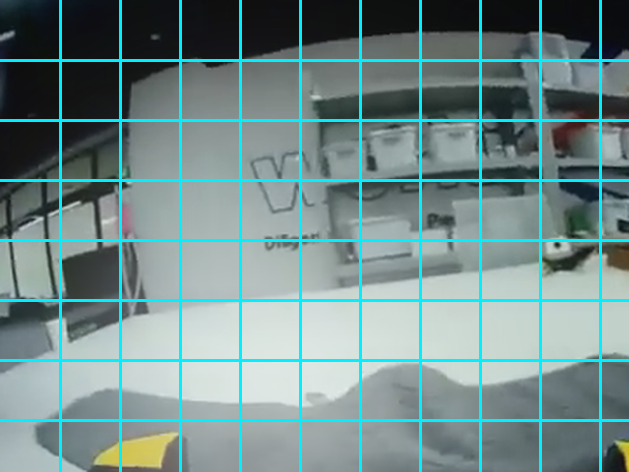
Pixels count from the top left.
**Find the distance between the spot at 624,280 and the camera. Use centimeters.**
It's 62.5 cm away.

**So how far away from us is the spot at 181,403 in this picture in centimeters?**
It's about 41.2 cm away.

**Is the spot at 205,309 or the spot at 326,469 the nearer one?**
That's the spot at 326,469.

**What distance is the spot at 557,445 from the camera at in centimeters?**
It's 19.2 cm away.

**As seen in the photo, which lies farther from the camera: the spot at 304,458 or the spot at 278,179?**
The spot at 278,179 lies farther out.

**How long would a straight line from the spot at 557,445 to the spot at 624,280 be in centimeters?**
approx 69.6 cm

